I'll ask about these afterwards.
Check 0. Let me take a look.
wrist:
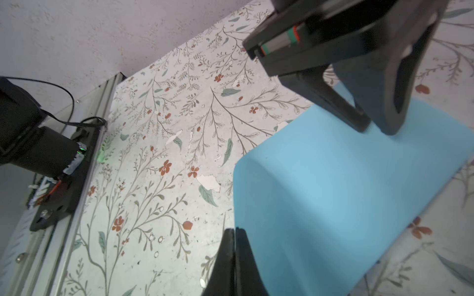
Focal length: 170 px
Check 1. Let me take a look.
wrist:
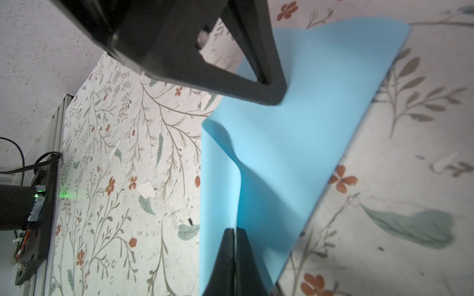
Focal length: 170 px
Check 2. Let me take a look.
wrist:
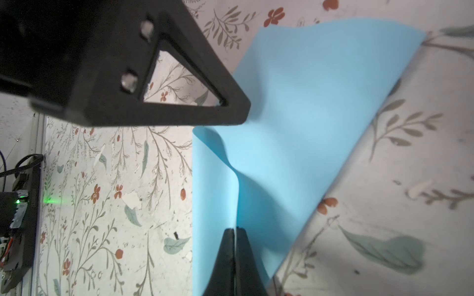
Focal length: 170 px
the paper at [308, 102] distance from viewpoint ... 4 inches.
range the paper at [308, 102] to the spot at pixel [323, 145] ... 1 inch.
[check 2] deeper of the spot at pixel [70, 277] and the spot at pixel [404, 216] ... The spot at pixel [70, 277].
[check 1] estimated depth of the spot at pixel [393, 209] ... 3 inches.
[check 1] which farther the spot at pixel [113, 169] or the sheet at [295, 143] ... The spot at pixel [113, 169].
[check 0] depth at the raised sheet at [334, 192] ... 5 inches.
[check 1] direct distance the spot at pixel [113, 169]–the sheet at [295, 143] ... 8 inches.
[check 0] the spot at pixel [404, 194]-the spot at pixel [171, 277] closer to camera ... The spot at pixel [404, 194].
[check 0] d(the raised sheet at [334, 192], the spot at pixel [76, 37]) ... 25 inches.
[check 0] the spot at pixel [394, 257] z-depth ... 4 inches.
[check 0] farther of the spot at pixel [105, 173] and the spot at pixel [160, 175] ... The spot at pixel [105, 173].
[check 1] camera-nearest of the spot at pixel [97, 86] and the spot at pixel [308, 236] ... The spot at pixel [308, 236].
